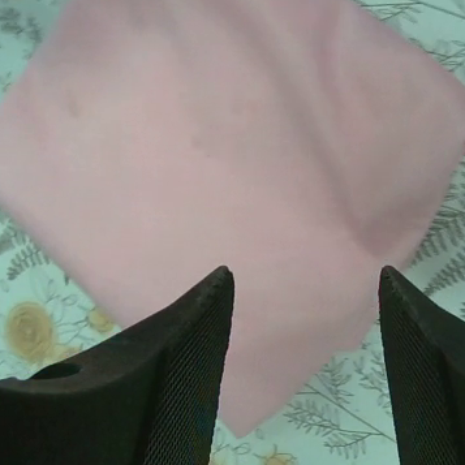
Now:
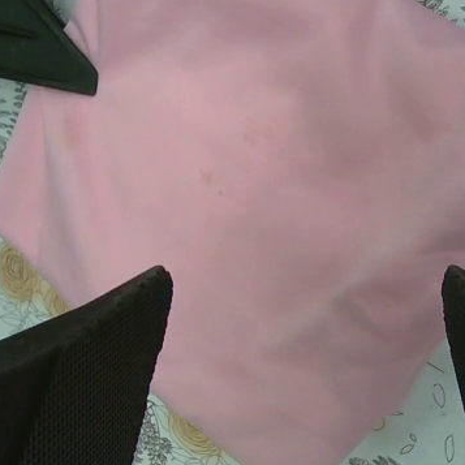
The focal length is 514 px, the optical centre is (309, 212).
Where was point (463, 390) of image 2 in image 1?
on the gripper
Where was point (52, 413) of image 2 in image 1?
on the gripper
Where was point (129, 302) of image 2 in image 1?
on the gripper
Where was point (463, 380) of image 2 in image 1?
on the gripper
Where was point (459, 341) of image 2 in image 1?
on the gripper
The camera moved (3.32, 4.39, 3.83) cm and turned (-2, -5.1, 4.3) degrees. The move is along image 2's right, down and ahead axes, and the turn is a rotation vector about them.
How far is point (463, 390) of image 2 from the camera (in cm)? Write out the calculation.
Same point in image 1: it moves with the camera, so can't triangulate
Estimated depth: about 12.8 cm
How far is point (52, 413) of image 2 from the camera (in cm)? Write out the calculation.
Same point in image 1: it moves with the camera, so can't triangulate
Estimated depth: about 8.2 cm
